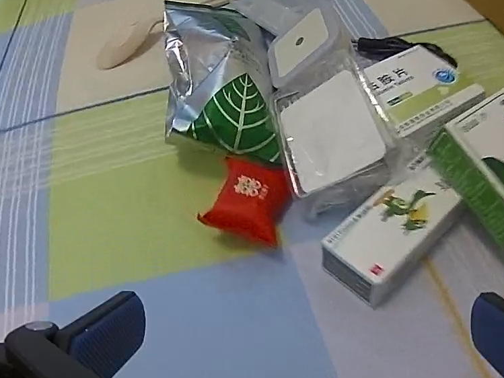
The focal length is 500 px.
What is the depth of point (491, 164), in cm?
24.4
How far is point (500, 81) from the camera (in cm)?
37.4
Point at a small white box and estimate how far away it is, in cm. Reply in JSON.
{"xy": [399, 223], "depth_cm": 25.7}
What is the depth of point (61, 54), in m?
0.416
